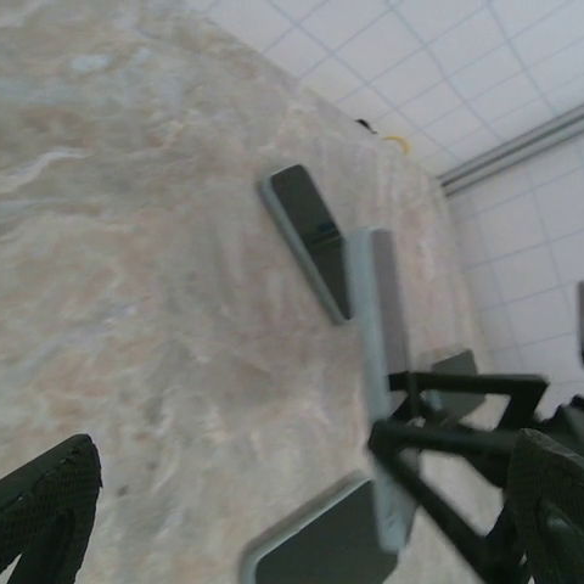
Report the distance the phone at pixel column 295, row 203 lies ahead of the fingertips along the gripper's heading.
34.4cm

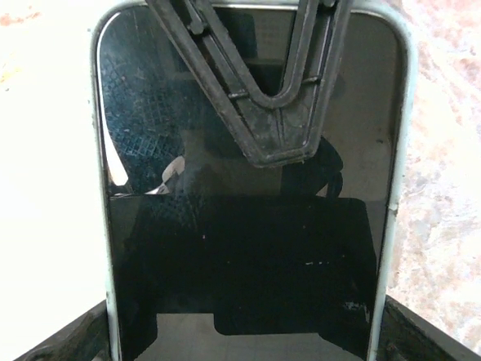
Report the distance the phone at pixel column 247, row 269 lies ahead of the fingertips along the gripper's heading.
0.5cm

